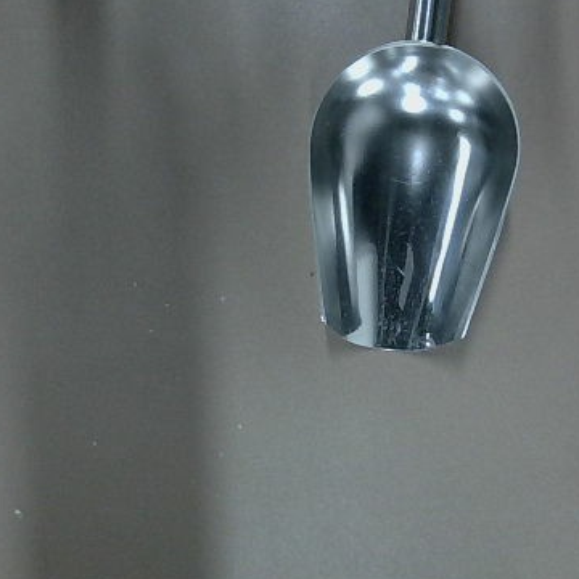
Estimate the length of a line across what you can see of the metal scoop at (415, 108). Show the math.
Physical size ≈ 8.7 cm
Endpoints: (319, 108), (512, 108)
Size in pixels = 512 - 319 = 193 px
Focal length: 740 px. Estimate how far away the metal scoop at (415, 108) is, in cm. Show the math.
Distance from the camera = focal length × physical size / size in pixels = 740 × 8.7 / 193 = 33.4 cm
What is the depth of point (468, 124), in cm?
33.7
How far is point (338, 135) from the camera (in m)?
0.338
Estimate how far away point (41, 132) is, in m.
0.366
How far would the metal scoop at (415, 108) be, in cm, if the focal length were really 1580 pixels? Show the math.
Distance from the camera = focal length × physical size / size in pixels = 1580 × 8.7 / 193 = 71.2 cm
